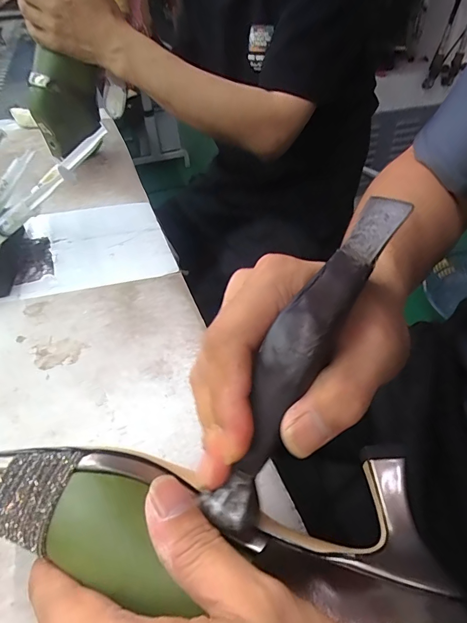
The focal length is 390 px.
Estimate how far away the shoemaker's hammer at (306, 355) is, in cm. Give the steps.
Edges: (376, 197), (215, 527)
True span parallel to the image plane ~ 15.9 cm
Apparent span = sqrt((376 - 215)**2 + (527 - 197)**2) = 367 px
Distance from the camera = focal length * true span / apparent span = 390 * 15.9 / 367 = 16.9 cm
